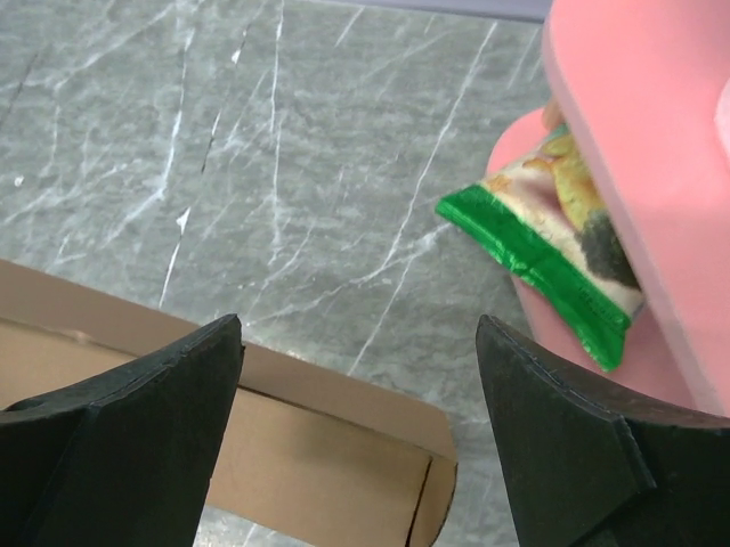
**Question:** Should someone behind the camera, looking the same way, grab the green packet at pixel (536,213) with their right or left hand to avoid reaching across their body?
**Answer:** right

**Question:** Which side should I shove the green packet at pixel (536,213) from, left or right, so it slides out of the frame across the more distant side edge?
**Answer:** right

